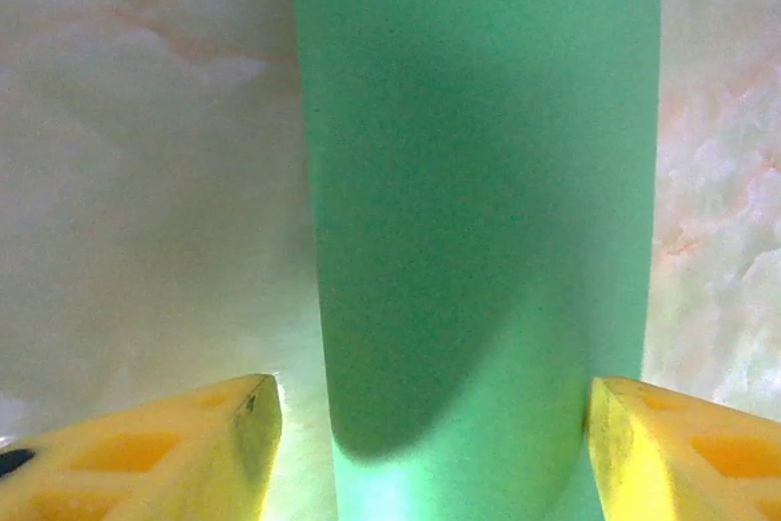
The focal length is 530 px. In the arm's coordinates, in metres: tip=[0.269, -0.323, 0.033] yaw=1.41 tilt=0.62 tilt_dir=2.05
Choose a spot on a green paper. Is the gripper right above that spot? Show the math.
Green paper: at (478, 22)
Going straight down, the gripper lands at: (433, 369)
Error right in the image ≈ 0.005 m
Error up in the image ≈ 0.059 m
Image right, in the arm's axes = (cos(yaw), sin(yaw)) = (cos(1.41), sin(1.41)) = (0.160, 0.987)
Image up, in the arm's axes = (-sin(yaw), cos(yaw)) = (-0.987, 0.160)
Move = error right × image right + error up × image up = 0.005 × (0.160, 0.987) + 0.059 × (-0.987, 0.160) = (-0.057, 0.014) m
Goal = tip + move = (0.269, -0.323) + (-0.057, 0.014) = (0.212, -0.309) m
Length of the move = √((-0.057)² + 0.014²) = 0.059 m
Lined up (within 0.02 m)? 0.059 ≥ 0.02, so no
